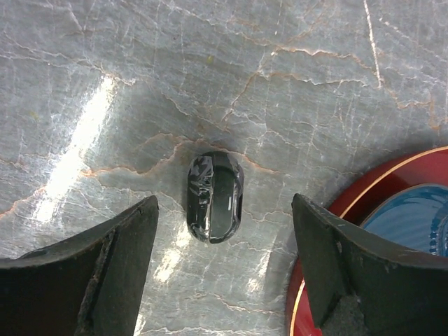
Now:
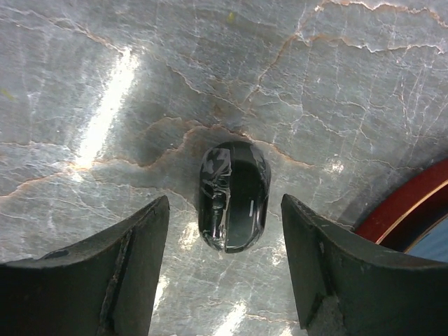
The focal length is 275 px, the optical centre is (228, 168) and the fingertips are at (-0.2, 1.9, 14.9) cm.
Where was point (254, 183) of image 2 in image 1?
[231, 183]
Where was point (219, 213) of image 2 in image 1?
[204, 207]
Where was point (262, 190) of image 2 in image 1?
[237, 188]
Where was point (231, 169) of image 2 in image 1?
[213, 172]
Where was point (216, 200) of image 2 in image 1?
[202, 197]
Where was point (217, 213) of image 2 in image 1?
[202, 207]
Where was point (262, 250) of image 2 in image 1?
[240, 245]
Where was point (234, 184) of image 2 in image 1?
[216, 183]
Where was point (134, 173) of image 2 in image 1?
[133, 179]
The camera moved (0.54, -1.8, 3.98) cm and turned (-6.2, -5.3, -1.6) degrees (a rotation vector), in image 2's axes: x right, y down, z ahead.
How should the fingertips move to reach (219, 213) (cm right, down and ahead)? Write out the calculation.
In image 1: (204, 207)
Lens distortion: small
Without the rotation = (204, 207) rotated by (6.2, 5.3, 1.6) degrees = (229, 177)
Parallax in y = 177 − 213 = -36 px
Pixels from centre = 177 − 168 = 9 px
Depth = (focal length × move down − pixels from centre × move ahead) / parallax = (275 × (-1.8) − 9 × 3.98) / (-36) = (-495 − 35.82) / (-36) = -530.82 / (-36) = 14.7 cm
Right of the camera = (x − centre x) × depth / focal length = (219 − 228) × 14.7 / 275 = -0.5 cm
Down from the camera = (y − centre y) × depth / focal length = (213 − 168) × 14.7 / 275 = 2.4 cm
From the fingertips = (right, down, depth) − fingertips = (-0.5, 2.4, 14.7) − (-0.2, 1.9, 14.9) = (-0.3, 0.5, -0.2) cm
Between the fingers? yes
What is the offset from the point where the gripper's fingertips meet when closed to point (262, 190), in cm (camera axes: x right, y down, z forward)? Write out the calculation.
In image 1: (237, 188)
Lens distortion: small
Without the rotation = (237, 188) rotated by (6.2, 5.3, 1.6) degrees = (262, 159)
Parallax in y = 159 − 190 = -31 px
Pixels from centre = 159 − 168 = -9 px
Depth = (focal length × move down − pixels from centre × move ahead) / parallax = (275 × (-1.8) − (-9) × 3.98) / (-31) = (-495 − (-35.82)) / (-31) = -459.18 / (-31) = 14.8 cm
Right of the camera = (x − centre x) × depth / focal length = (262 − 228) × 14.8 / 275 = 1.8 cm
Down from the camera = (y − centre y) × depth / focal length = (190 − 168) × 14.8 / 275 = 1.2 cm
From the fingertips = (right, down, depth) − fingertips = (1.8, 1.2, 14.8) − (-0.2, 1.9, 14.9) = (2.0, -0.7, -0.1) cm
Between the fingers? maybe
